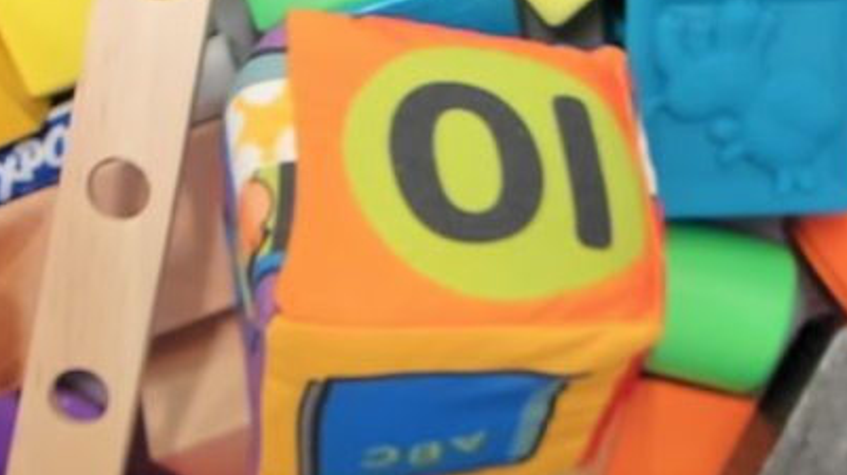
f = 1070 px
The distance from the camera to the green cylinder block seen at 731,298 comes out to 26.9 centimetres.
